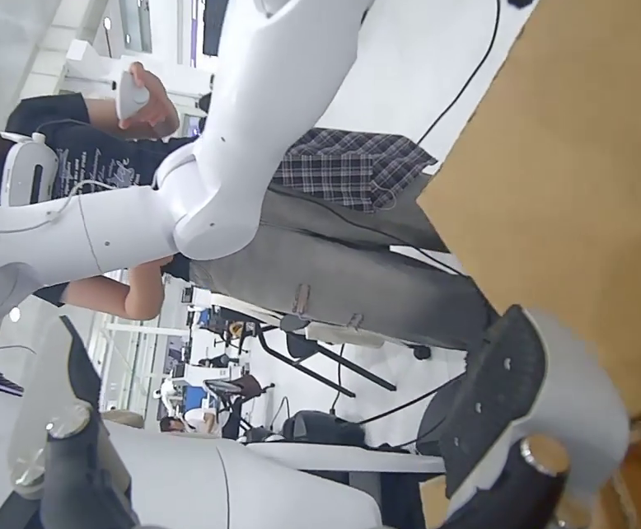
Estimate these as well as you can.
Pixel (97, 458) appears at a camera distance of 7.1 centimetres.
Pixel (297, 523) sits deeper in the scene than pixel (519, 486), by 31.0 centimetres.
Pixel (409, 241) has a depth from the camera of 81.0 centimetres.
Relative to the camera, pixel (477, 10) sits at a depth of 151.8 centimetres.
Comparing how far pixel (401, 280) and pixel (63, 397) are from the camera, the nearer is pixel (63, 397).
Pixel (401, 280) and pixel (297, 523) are 49.0 centimetres apart.
